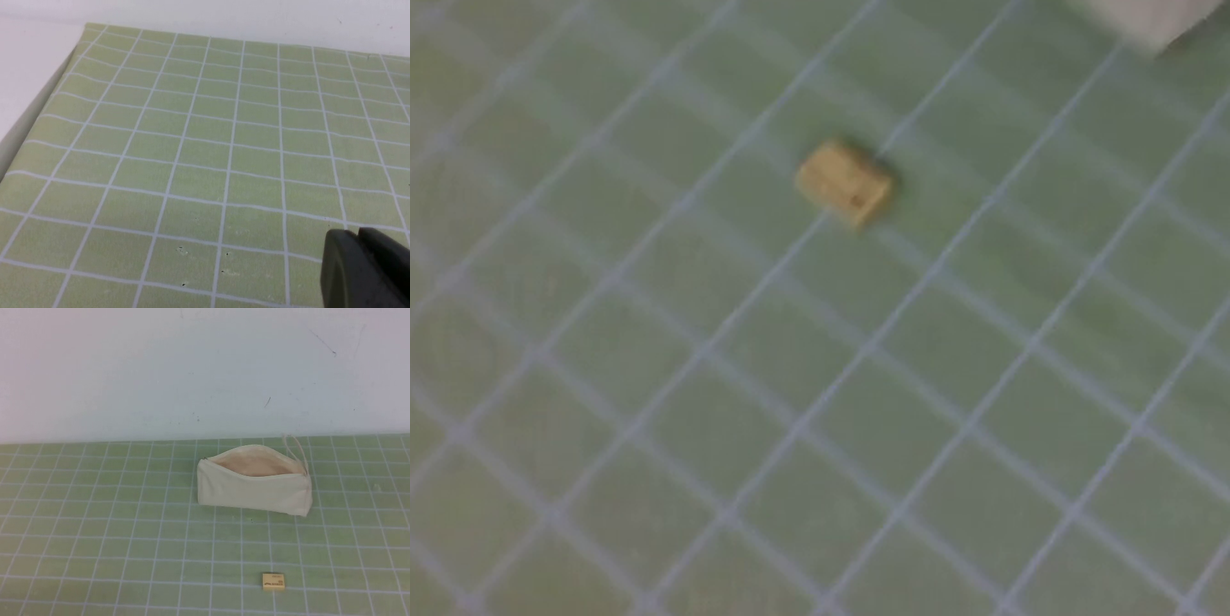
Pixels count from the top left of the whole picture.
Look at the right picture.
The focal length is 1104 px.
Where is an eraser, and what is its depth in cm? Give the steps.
Position in the image: (845, 181)
Endpoints: (812, 154), (879, 209)
Size in the image = √((879 - 812)² + (209 - 154)²) = 87 px
Physical size ≈ 3.7 cm
Distance = focal length · physical size / size in the image = 1104 · 3.7 / 87 = 47.0 cm
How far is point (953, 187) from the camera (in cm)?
44.9
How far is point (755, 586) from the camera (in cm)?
39.6
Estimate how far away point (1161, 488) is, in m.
0.406
